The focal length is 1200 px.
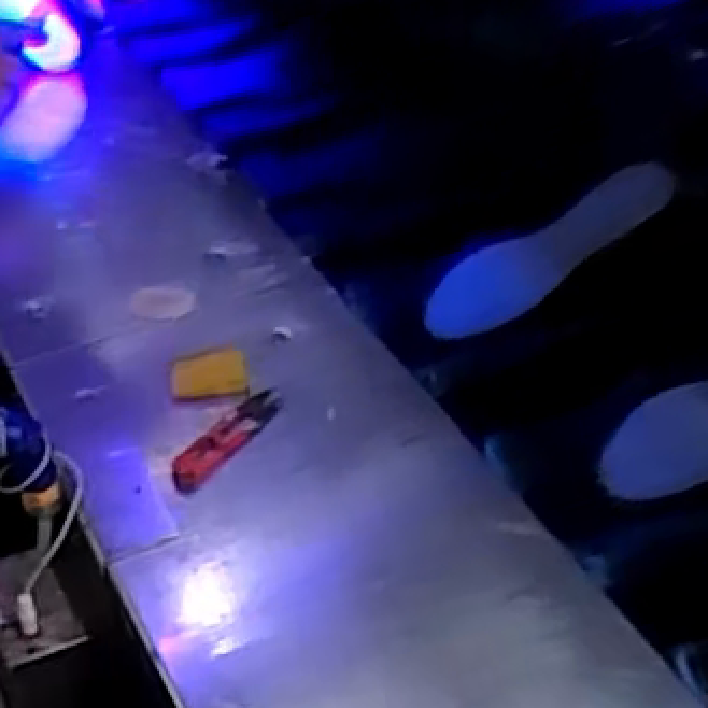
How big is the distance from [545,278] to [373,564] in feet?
1.110

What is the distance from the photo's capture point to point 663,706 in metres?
0.623

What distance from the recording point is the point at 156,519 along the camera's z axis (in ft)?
2.301

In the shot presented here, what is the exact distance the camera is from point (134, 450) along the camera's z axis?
2.406 feet

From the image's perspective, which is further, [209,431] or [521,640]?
[209,431]

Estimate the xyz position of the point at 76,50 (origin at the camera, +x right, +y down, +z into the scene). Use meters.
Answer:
(-0.265, -0.290, 1.136)

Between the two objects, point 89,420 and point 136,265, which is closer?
point 89,420

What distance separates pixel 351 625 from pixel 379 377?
20.9 centimetres

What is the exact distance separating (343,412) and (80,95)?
53.0 cm

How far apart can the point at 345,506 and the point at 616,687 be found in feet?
0.611

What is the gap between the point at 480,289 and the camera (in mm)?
952

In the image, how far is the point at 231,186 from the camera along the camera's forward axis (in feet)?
3.275

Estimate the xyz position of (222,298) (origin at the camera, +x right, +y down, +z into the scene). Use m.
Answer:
(-0.099, -0.042, 0.893)

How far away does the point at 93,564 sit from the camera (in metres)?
0.713

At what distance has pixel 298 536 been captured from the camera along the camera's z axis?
0.699m

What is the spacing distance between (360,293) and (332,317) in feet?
0.321

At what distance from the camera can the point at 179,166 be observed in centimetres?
102.8

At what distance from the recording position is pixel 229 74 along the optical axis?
1297 mm

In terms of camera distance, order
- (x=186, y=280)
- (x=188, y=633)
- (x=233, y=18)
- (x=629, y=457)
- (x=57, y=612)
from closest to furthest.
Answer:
(x=188, y=633) < (x=57, y=612) < (x=629, y=457) < (x=186, y=280) < (x=233, y=18)

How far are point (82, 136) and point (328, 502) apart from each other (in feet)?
1.705

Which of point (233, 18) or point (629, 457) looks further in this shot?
point (233, 18)

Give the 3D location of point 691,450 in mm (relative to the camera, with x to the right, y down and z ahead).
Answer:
(220, 64, 810)

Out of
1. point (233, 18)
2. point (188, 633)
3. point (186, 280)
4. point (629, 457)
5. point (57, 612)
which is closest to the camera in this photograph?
point (188, 633)
